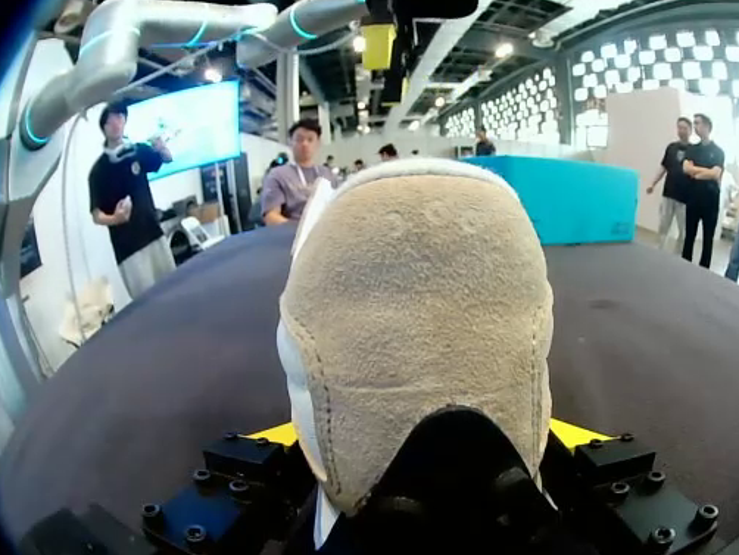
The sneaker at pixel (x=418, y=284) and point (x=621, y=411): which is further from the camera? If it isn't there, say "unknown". Point (x=621, y=411).
